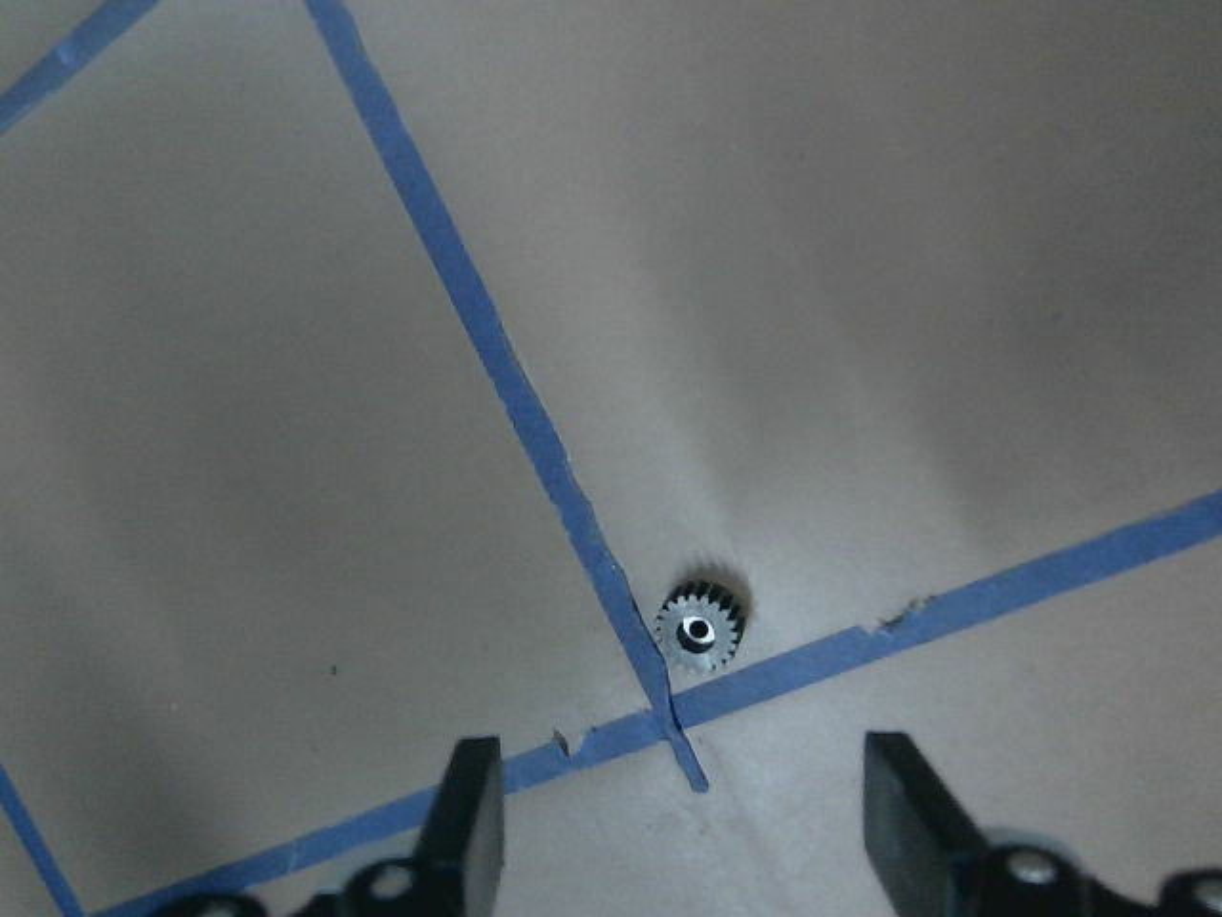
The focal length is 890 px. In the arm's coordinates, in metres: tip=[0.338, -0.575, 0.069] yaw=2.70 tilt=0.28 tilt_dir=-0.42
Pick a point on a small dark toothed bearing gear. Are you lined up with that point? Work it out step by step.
Small dark toothed bearing gear: pixel (697, 629)
Where the gripper would land: (740, 646)
Gap right in the picture ≈ -0.011 m
Gap up in the picture ≈ 0.004 m
Picture right, in the arm's axes = (cos(yaw), sin(yaw)) = (cos(2.70), sin(2.70)) = (-0.904, 0.427)
Picture up, in the arm's axes = (-sin(yaw), cos(yaw)) = (-0.427, -0.904)
Move = gap right * picture right + gap up * picture up = -0.011 * (-0.904, 0.427) + 0.004 * (-0.427, -0.904) = (0.008, -0.008) m
New position = tip + move = (0.338, -0.575) + (0.008, -0.008) = (0.346, -0.583) m
Distance to move = sqrt(0.008^2 + (-0.008)^2) = 0.011 m
Lined up (within 0.02 m)? 0.011 < 0.02, so yes
